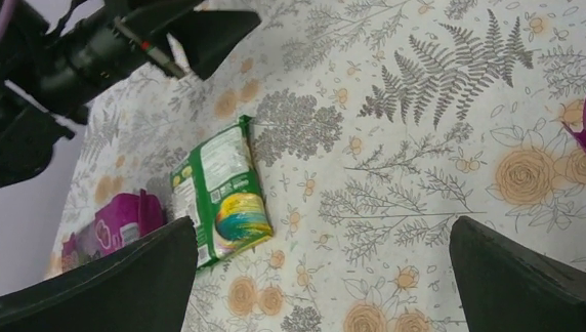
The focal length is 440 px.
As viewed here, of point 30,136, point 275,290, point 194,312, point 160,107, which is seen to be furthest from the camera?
point 160,107

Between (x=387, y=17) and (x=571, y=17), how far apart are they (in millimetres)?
166

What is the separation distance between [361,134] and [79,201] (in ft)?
1.764

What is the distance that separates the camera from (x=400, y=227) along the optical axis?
1.176 feet

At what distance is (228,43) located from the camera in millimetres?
388

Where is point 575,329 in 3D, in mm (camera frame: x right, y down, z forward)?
(48, 28, 71)

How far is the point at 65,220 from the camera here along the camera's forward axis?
75.9 cm

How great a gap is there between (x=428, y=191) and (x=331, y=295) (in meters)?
0.124

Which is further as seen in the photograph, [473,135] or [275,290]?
[275,290]

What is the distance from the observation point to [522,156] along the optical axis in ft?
1.019

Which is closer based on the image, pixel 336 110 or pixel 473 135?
pixel 473 135

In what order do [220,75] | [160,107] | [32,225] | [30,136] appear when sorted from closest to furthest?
[30,136]
[220,75]
[160,107]
[32,225]

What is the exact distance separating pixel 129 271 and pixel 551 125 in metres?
0.304

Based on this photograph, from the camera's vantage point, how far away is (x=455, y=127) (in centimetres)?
35.2

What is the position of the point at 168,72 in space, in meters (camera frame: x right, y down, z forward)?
(-0.106, -0.080, 0.391)

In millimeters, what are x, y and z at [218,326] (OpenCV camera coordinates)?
(-76, 166, 460)

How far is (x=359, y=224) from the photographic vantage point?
385 millimetres

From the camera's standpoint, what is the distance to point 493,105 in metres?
0.336

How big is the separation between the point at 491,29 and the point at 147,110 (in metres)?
0.506

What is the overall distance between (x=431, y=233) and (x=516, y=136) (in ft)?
0.317

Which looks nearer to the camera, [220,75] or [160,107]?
[220,75]

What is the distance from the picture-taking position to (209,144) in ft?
1.660

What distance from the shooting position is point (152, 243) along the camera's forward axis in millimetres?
118
